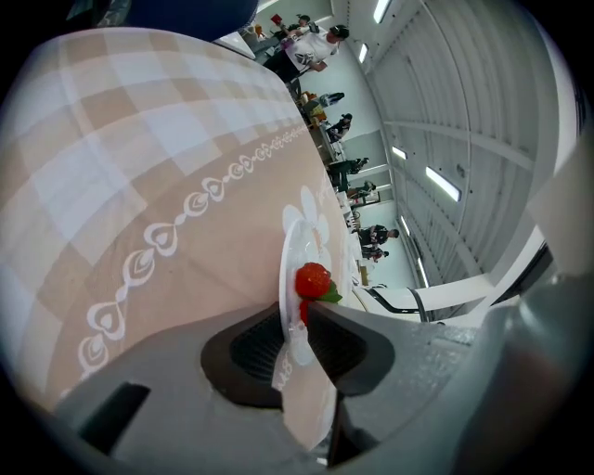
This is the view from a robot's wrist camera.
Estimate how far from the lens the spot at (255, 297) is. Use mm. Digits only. 111
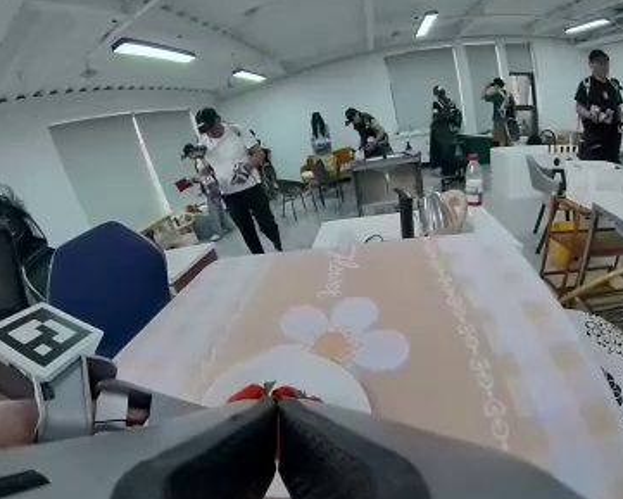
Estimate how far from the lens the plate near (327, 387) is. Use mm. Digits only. 245
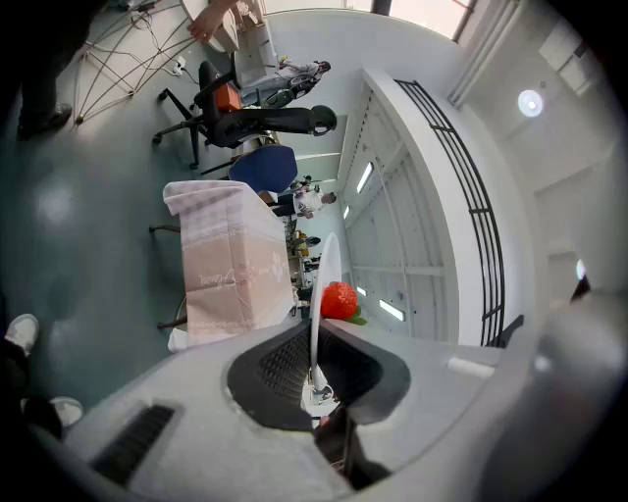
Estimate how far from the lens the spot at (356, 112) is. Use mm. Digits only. 2731
